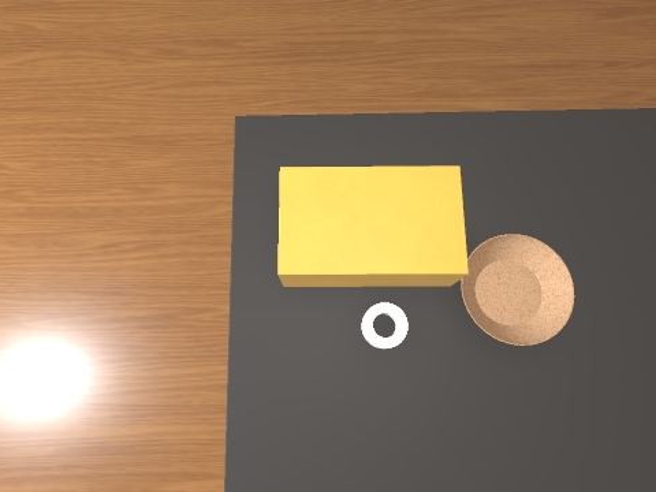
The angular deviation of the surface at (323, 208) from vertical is 90°.
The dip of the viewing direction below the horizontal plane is 76°.
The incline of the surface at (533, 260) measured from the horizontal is 44°.
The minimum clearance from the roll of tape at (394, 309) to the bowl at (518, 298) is 75 mm.
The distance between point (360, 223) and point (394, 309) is 127 mm.
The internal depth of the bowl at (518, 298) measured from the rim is 32 mm.
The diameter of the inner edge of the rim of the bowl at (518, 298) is 141 mm.
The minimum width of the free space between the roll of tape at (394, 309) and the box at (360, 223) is 24 mm.
